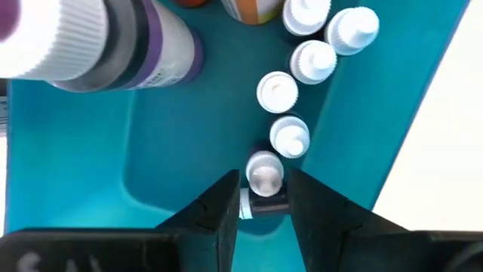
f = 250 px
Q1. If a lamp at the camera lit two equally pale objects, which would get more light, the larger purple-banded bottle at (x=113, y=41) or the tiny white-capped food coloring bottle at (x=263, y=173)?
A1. the larger purple-banded bottle

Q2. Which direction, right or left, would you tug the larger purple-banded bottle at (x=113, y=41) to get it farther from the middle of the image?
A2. left

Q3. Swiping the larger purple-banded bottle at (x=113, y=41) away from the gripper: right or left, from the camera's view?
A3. left

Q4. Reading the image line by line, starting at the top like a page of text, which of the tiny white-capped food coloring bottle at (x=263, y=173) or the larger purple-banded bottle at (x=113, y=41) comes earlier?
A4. the larger purple-banded bottle

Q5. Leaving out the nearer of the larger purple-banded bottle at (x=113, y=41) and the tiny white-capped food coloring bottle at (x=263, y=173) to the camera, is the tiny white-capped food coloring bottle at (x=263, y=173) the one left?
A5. yes

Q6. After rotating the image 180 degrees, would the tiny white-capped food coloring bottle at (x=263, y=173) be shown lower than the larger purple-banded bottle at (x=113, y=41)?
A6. no

